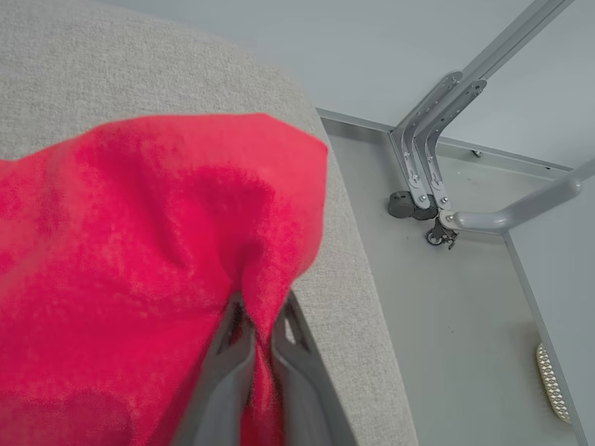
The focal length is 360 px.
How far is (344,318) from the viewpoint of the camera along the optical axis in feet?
0.634

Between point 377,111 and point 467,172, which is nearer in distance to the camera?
point 377,111

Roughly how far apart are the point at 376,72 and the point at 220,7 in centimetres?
31.5

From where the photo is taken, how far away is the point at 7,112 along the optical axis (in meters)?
0.150

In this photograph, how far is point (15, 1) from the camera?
0.617ft

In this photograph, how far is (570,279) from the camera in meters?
0.732

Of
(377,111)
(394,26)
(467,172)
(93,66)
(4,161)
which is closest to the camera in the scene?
(4,161)

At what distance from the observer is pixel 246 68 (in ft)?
0.866

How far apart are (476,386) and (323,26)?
0.715 m

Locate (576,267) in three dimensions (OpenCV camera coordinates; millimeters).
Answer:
(528, 87, 728)

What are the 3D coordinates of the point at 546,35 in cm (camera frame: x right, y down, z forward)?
(44.8, -33.8, 73.0)

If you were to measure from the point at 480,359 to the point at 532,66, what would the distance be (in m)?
0.597

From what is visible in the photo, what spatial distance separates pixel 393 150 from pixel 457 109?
0.160 meters

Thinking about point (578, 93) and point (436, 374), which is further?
point (578, 93)

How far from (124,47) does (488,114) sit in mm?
886

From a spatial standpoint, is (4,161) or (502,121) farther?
(502,121)

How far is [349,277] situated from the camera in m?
0.211

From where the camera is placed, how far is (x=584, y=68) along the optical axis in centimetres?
82.3

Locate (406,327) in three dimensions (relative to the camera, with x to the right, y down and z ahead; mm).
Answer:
(210, 204, 706)

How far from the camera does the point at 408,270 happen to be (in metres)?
0.786

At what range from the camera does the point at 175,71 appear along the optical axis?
0.726ft

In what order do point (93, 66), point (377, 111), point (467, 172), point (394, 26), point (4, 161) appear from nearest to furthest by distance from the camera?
point (4, 161)
point (93, 66)
point (394, 26)
point (377, 111)
point (467, 172)

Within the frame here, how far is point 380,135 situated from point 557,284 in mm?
496
